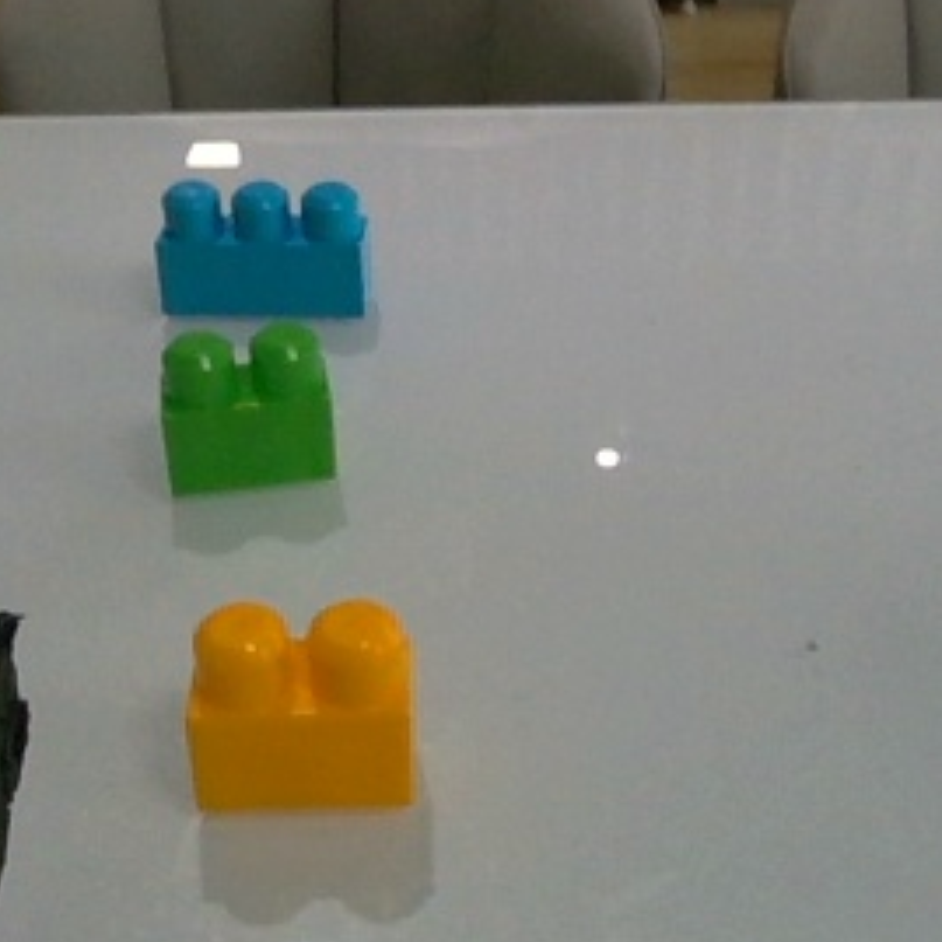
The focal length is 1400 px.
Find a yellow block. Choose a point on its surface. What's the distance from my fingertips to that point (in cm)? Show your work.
Where the fingertips would meet: pixel (548, 612), depth: about 10.2 cm
Yellow block: pixel (302, 712), depth: about 38.2 cm
Ahead = object depth - fingertip depth = 38.2 - 10.2 = 28.0 cm
Right of the fingertips: about -4.2 cm
Down from the fingertips: about 8.6 cm
Straight-line distance = sqrt(ahead^2 + right^2 + down^2) = sqrt(28.0^2 + (-4.2)^2 + 8.6^2) = 29.6 cm
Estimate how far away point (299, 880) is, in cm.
38.4
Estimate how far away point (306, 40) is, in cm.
105.9
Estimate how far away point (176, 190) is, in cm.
63.9
